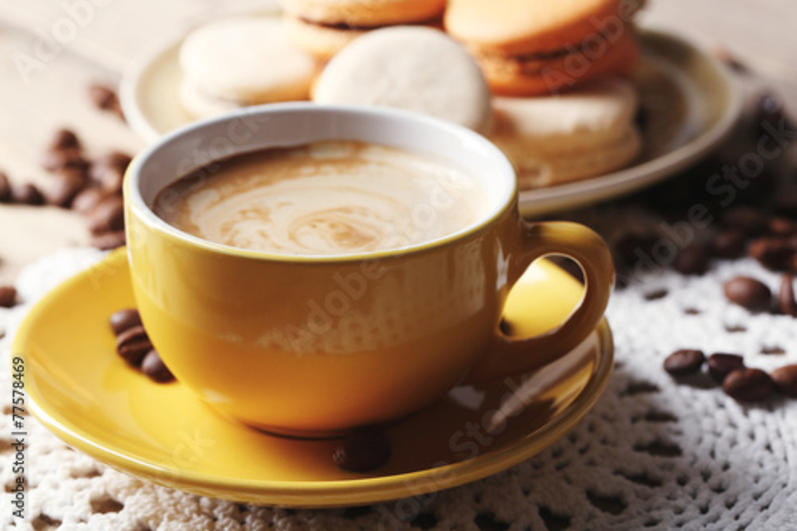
### The macaron seen at [408, 75] is how far from the coffee bean seen at [362, 450]? Roughly is fine. Don't use digits.
fifteen centimetres

### How long is it, the yellow saucer seen at [271, 461]? Roughly is fine. Don't use digits.
twelve centimetres

### Can I get the width of the coffee bean seen at [362, 450]? Roughly is fine. Don't use digits.
one centimetre

### Longest side of the macaron seen at [408, 75] — how long? Roughly is fine. Don't use digits.
five centimetres

### How much does the yellow coffee cup seen at [345, 300] measure along its longest side? Roughly is fine. Don't use digits.
ten centimetres

### Okay, and how long is the ceramic plate seen at [665, 101]? Roughly is fine. Don't use digits.
twenty-one centimetres

